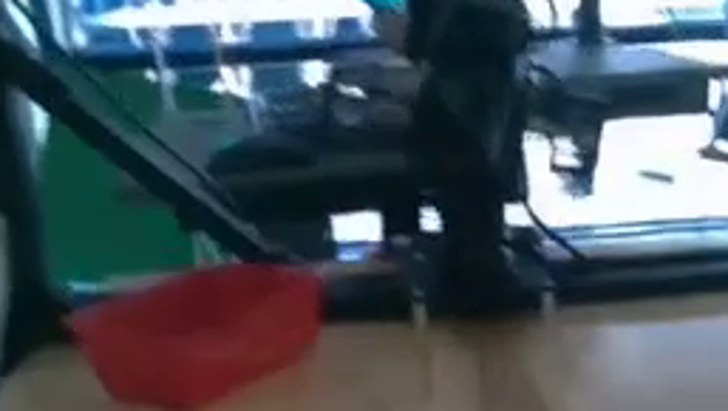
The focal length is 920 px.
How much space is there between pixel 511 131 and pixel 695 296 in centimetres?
27.1

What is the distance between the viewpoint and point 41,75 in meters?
0.765

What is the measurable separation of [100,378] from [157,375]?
0.057 metres

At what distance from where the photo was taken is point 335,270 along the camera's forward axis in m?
0.866

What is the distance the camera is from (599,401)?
582 mm

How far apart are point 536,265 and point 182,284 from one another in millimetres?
287

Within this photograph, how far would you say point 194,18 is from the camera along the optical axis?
3493 mm

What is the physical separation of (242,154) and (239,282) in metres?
0.334

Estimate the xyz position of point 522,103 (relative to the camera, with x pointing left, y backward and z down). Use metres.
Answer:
(-0.106, -0.608, -0.067)

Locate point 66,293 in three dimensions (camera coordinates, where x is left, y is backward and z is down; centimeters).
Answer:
(23.8, -82.5, 7.5)

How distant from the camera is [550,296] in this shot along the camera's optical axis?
755 mm

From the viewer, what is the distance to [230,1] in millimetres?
3457

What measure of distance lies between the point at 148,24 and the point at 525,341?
302.9 centimetres

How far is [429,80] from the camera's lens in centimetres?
60.5

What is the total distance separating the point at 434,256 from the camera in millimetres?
809

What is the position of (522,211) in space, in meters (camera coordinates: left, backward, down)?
(-0.139, -0.795, 0.004)

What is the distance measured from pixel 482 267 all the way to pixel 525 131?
18.2cm

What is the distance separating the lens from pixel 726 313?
0.707 m
